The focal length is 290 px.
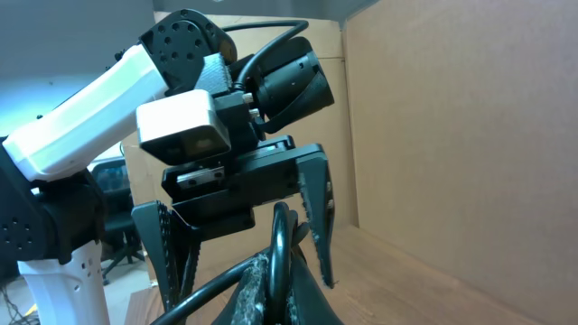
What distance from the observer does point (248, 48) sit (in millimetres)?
1052

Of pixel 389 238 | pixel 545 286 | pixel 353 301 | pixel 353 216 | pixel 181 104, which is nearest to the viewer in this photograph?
pixel 181 104

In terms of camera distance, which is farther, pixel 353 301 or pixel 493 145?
pixel 353 301

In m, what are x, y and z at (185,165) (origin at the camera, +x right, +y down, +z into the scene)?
(-0.075, 0.003, 0.217)

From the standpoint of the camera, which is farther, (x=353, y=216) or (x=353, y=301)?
(x=353, y=216)

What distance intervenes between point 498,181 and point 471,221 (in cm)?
12.5

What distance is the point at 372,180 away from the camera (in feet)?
3.381

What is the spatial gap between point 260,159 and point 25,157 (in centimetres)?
26.1

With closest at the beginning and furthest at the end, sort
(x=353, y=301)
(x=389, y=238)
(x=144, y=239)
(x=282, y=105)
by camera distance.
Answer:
(x=144, y=239), (x=282, y=105), (x=353, y=301), (x=389, y=238)

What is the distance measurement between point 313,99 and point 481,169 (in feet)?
1.872

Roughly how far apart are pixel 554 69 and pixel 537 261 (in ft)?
1.190

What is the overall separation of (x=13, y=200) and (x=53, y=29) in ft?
13.927

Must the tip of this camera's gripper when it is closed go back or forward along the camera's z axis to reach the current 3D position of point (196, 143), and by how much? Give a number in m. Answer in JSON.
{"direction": "forward", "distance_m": 0.070}

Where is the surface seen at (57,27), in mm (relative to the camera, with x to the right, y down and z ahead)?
(-2678, -1564, 3395)

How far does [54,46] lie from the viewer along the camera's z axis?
11.239 ft

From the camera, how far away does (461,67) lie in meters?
0.665

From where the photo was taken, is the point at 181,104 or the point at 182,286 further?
the point at 182,286

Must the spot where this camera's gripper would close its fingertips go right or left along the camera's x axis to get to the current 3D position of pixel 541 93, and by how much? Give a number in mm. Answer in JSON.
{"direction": "right", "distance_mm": 462}

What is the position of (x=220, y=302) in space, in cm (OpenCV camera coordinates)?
(-18.4, 39.7, 81.9)

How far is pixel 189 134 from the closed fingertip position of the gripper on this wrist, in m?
0.093

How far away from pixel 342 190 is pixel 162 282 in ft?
3.427

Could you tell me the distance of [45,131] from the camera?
29.4 cm

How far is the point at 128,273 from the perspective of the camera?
289.4cm

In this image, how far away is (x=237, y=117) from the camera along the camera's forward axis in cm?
17.2

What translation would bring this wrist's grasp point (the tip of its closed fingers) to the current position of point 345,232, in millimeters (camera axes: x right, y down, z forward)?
(230, 243, 1050)

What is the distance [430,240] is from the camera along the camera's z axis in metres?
0.816

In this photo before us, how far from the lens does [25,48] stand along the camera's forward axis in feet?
11.053
